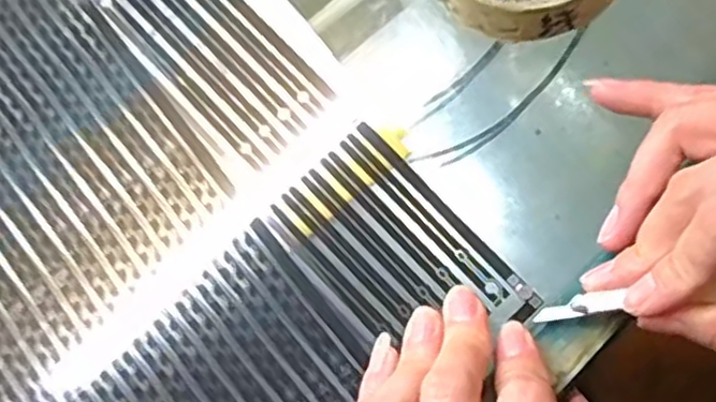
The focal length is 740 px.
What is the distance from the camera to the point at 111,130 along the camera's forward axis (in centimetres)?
30.4

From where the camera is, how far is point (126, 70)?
310mm

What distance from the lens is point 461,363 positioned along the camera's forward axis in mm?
223

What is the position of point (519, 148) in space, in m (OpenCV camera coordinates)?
(0.101, -0.032, 0.450)

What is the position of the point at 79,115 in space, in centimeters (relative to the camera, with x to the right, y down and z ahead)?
(-9.9, -3.1, 30.9)

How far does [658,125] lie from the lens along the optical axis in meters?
0.236

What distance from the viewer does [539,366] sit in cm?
23.7

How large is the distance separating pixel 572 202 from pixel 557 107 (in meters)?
0.062

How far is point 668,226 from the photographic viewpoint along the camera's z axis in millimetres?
225

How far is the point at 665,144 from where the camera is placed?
23.5 centimetres

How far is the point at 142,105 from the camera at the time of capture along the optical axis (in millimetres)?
304

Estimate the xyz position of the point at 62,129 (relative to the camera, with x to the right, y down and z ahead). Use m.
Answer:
(-0.105, -0.025, 0.309)

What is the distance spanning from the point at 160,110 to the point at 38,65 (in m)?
0.053

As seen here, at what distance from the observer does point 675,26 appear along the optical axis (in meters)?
0.438
